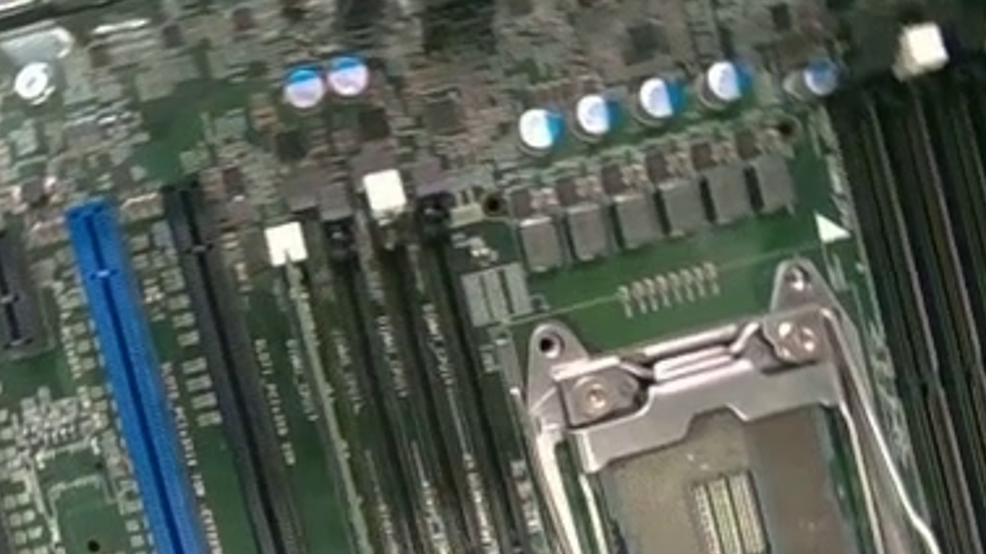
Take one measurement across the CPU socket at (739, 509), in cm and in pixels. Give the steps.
Actual span ≈ 8.0 cm
Edge pixels: (554, 552), (898, 473)
Span in the image = √((898 - 554)² + (552 - 473)²) = 353 px
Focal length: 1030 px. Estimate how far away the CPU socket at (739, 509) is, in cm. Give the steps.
Distance from the camera = focal length × actual span / span in the image = 1030 × 8.0 / 353 = 23.3 cm
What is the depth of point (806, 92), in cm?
22.3
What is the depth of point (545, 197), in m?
0.224
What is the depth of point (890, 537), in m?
0.227
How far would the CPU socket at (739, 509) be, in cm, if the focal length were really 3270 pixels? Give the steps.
Distance from the camera = focal length × actual span / span in the image = 3270 × 8.0 / 353 = 74.1 cm
